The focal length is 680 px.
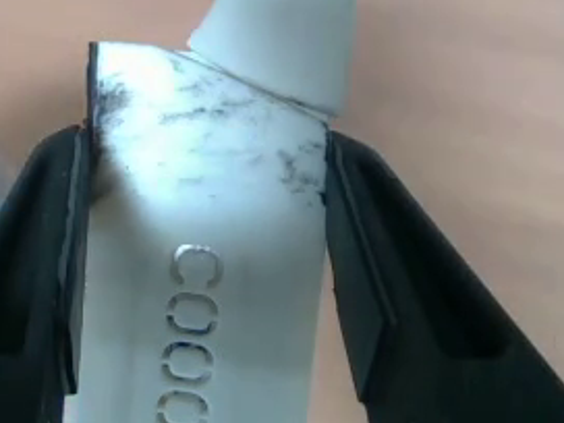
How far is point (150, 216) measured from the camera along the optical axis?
0.13m

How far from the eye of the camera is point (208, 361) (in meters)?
0.14

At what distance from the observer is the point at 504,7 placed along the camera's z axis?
59.3cm

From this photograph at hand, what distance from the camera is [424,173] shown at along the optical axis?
1.713 ft

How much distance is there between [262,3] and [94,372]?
7.9 cm

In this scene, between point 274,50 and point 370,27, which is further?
point 370,27

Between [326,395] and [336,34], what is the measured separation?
0.34 m

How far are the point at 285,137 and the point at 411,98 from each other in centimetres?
43.4

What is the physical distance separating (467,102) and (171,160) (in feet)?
1.50

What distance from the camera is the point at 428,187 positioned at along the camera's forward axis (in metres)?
0.52

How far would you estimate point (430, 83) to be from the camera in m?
0.56

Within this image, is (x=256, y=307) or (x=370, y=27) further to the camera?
(x=370, y=27)

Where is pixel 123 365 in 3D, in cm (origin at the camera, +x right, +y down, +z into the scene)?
(-3.1, 3.0, 13.2)

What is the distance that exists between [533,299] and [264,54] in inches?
15.45

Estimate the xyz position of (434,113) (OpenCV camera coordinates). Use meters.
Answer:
(0.114, -0.077, 0.545)

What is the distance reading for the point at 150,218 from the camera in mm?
130

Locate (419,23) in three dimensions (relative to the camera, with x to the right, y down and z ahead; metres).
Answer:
(0.112, -0.157, 0.584)

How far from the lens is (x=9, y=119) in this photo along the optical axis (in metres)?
0.54

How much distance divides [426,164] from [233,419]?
410mm

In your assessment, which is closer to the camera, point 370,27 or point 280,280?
point 280,280

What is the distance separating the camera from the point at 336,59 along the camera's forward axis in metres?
0.14
